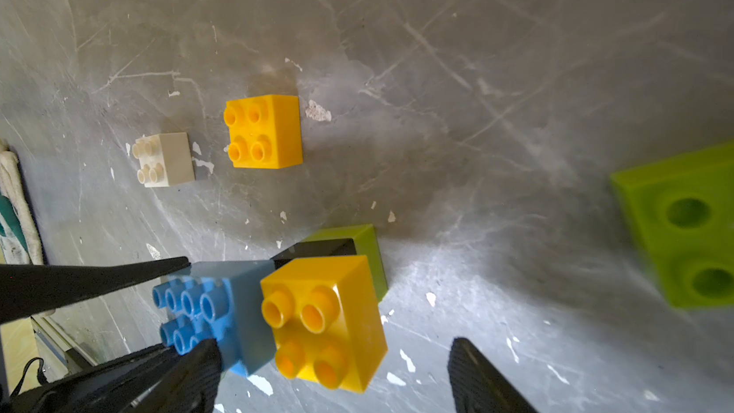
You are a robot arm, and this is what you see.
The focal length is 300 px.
[request] If you packed items into a bag while scanning the picture left to right, would the lime green brick at column 681, row 195 go in after the blue brick at column 214, row 299?
[reply] yes
[request] If the blue brick at column 214, row 299 were pushed toward the right edge of the photo, would it get horizontally farther from the lime green brick at column 681, row 195?
[reply] no
